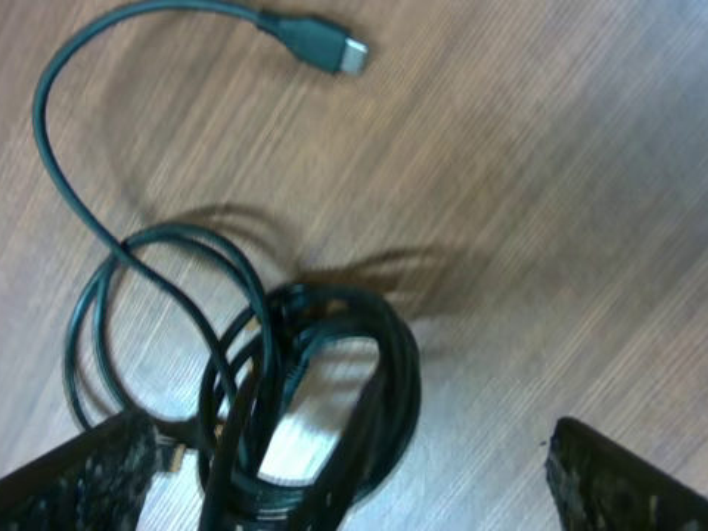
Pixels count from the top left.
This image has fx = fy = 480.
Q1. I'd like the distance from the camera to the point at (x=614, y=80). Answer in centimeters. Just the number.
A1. 19.6

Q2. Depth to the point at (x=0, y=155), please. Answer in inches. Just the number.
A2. 11.1

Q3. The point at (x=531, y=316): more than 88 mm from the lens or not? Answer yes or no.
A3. Yes.

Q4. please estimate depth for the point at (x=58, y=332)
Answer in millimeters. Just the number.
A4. 272

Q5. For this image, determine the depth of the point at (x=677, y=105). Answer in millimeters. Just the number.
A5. 190

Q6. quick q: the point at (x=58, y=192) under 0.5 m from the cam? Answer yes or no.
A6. Yes.

